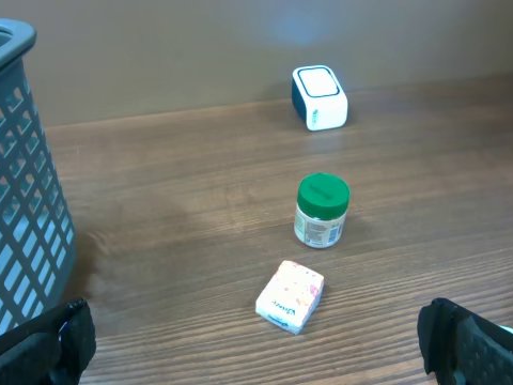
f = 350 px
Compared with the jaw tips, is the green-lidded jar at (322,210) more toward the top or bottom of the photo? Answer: top
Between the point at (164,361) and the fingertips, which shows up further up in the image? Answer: the fingertips
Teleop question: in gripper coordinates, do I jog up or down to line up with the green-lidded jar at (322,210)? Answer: down
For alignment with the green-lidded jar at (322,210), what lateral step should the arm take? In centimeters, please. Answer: 7.4 cm right
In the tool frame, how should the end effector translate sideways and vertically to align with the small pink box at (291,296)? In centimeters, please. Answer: 3.3 cm right and 20.9 cm down
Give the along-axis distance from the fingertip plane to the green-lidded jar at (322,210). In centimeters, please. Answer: 30.8 cm
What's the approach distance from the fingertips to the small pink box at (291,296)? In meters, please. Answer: 0.235 m
